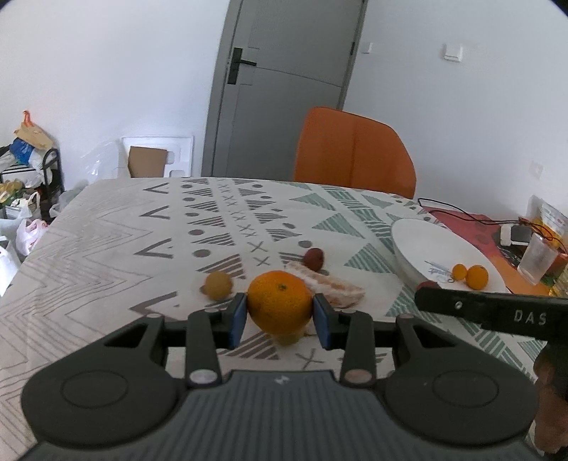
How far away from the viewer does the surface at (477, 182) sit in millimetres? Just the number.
808

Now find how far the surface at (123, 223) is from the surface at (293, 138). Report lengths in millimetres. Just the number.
1549

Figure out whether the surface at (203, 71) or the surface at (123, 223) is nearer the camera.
surface at (123, 223)

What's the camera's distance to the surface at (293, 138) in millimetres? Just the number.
1675

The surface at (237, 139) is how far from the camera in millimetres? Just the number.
1570

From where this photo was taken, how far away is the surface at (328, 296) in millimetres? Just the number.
244

